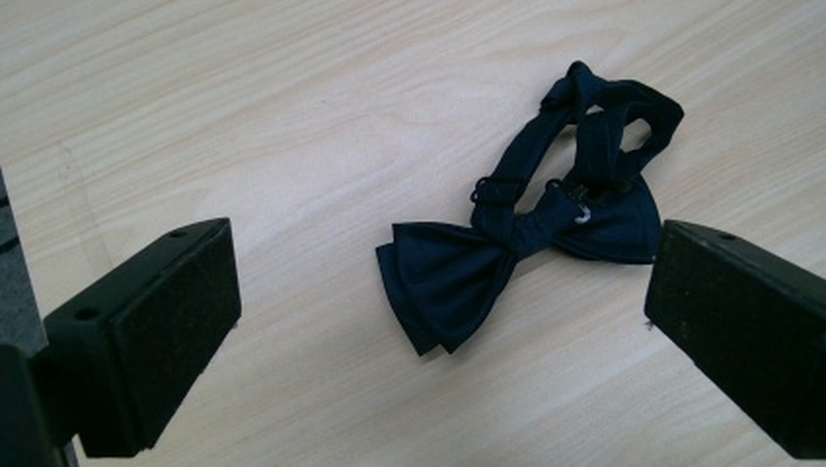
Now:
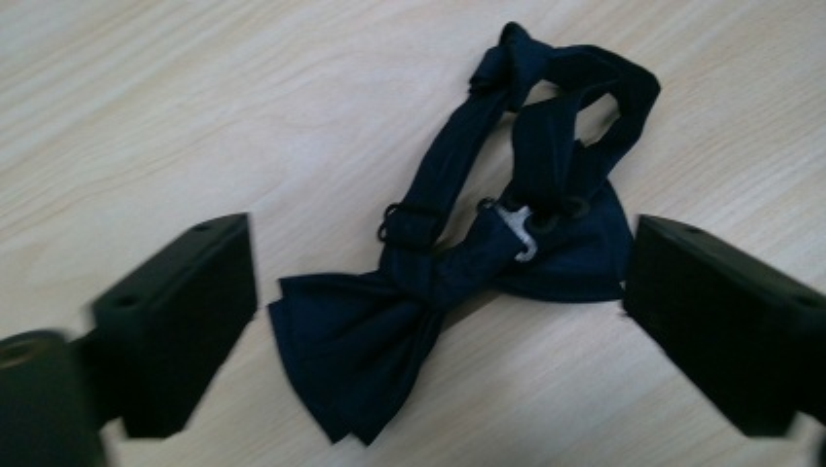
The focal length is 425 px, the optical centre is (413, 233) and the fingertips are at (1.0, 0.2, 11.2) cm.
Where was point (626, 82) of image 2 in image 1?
[658, 111]
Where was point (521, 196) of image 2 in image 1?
[580, 179]
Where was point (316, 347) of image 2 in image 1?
[416, 276]
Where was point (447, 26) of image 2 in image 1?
[526, 64]
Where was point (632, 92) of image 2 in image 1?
[662, 118]
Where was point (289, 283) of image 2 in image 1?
[400, 227]
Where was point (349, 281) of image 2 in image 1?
[448, 228]
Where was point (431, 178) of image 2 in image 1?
[514, 160]
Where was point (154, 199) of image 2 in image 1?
[297, 165]
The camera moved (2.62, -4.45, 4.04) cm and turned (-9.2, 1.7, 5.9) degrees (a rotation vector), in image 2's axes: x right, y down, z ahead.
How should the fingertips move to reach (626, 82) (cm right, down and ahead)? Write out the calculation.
In image 1: (658, 111)
Lens distortion: small
With the camera's turn undone = (658, 111) rotated by (9.2, -1.7, -5.9) degrees = (639, 10)
Disparity in y = 10 - 82 = -72 px
Pixels from centre = 10 - 233 = -223 px
Depth = (focal length * move down - pixels from centre * move ahead) / disparity = (425 * (-4.45) - (-223) * 4.04) / (-72) = (-1891.25 - (-900.92)) / (-72) = -990.33 / (-72) = 13.8 cm
Right of the camera = (x - centre x) * depth / focal length = (626 - 413) * 13.8 / 425 = 6.9 cm
Down from the camera = (y - centre y) * depth / focal length = (82 - 233) * 13.8 / 425 = -4.9 cm
From the fingertips = (right, down, depth) - fingertips = (6.9, -4.9, 13.8) - (1.0, 0.2, 11.2) = (5.9, -5.1, 2.6) cm
Would the fingertips close on that exact spot? no
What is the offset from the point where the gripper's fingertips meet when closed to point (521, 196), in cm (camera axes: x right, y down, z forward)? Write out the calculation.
In image 1: (580, 179)
Lens distortion: small
With the camera's turn undone = (580, 179) rotated by (9.2, -1.7, -5.9) degrees = (561, 92)
Disparity in y = 92 - 196 = -104 px
Pixels from centre = 92 - 233 = -141 px
Depth = (focal length * move down - pixels from centre * move ahead) / disparity = (425 * (-4.45) - (-141) * 4.04) / (-104) = (-1891.25 - (-569.64)) / (-104) = -1321.61 / (-104) = 12.7 cm
Right of the camera = (x - centre x) * depth / focal length = (521 - 413) * 12.7 / 425 = 3.2 cm
Down from the camera = (y - centre y) * depth / focal length = (196 - 233) * 12.7 / 425 = -1.1 cm
From the fingertips = (right, down, depth) - fingertips = (3.2, -1.1, 12.7) - (1.0, 0.2, 11.2) = (2.2, -1.3, 1.5) cm
Would the fingertips close on that exact spot? no
